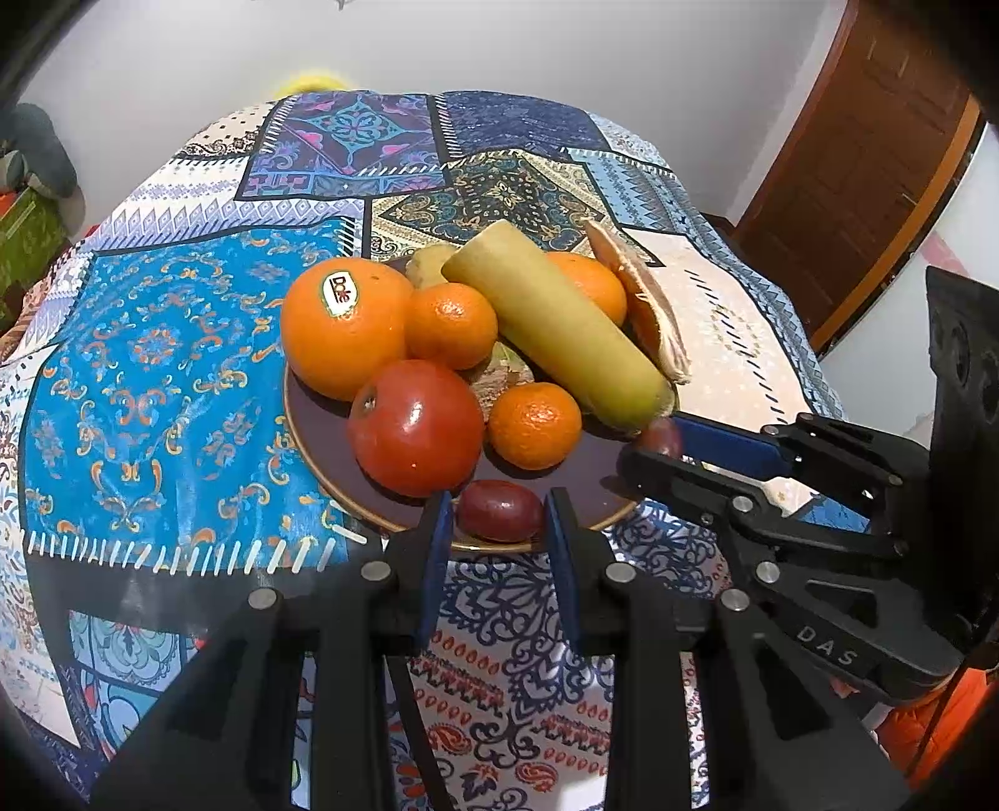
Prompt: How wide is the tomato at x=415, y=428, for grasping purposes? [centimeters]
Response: I'd say 4.7 centimeters.

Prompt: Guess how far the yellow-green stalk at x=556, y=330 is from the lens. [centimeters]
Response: The camera is 14.5 centimeters from the yellow-green stalk at x=556, y=330.

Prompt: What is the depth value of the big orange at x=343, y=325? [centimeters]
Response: It's roughly 12.8 centimeters from the lens.

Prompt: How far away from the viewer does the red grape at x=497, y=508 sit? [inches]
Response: Roughly 4.6 inches from the viewpoint.

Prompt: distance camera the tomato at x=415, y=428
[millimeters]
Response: Roughly 116 millimeters.

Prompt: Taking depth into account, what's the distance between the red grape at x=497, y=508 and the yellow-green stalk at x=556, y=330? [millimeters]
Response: It's about 71 millimeters.

